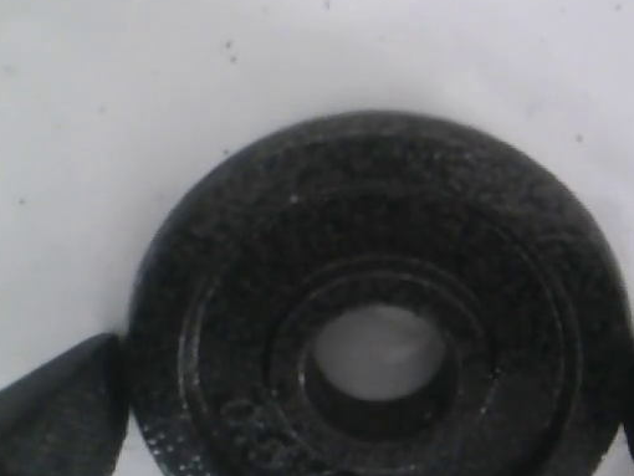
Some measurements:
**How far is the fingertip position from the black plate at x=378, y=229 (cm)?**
Looks like 3.4 centimeters.

